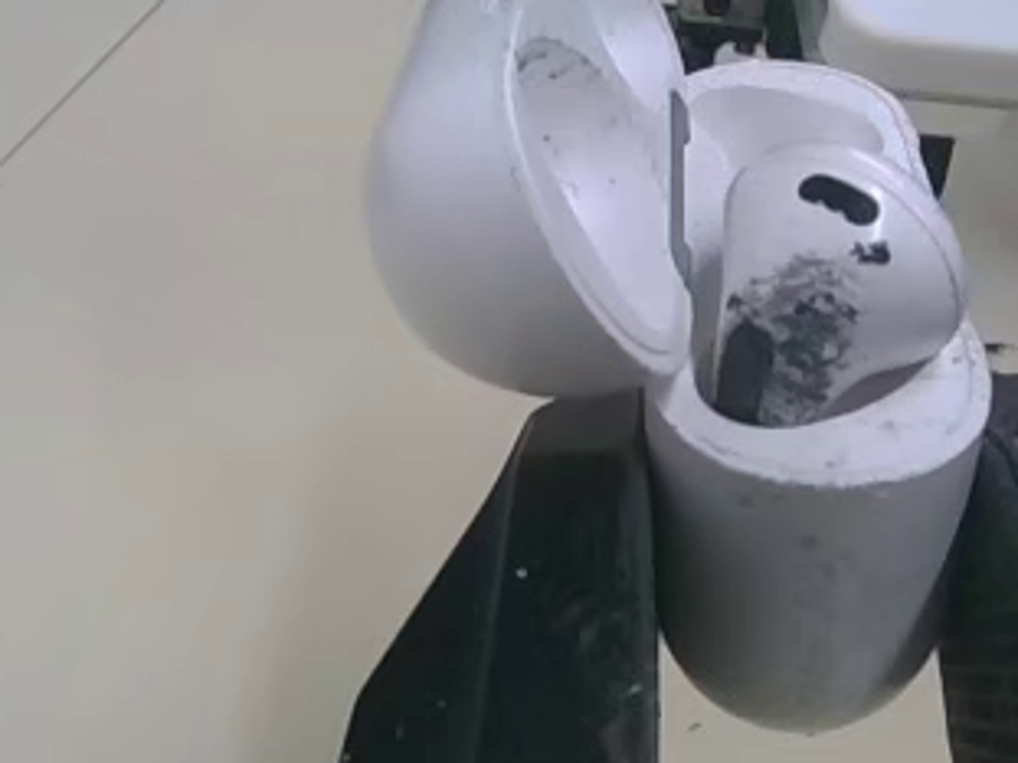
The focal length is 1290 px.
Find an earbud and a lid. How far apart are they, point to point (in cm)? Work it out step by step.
Earbud: at (839, 250), depth ~ 7.3 cm
Lid: at (528, 181), depth ~ 6.7 cm
Offset across the image ~ 1.7 cm
Depth offset = 7.3 - 6.7 = 0.6 cm
Total distance = sqrt(offset across the image**2 + depth offset**2) = sqrt(1.7**2 + 0.6**2) = 1.8 cm
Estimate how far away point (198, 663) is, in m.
0.227
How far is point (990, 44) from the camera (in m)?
0.219
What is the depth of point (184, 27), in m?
0.458
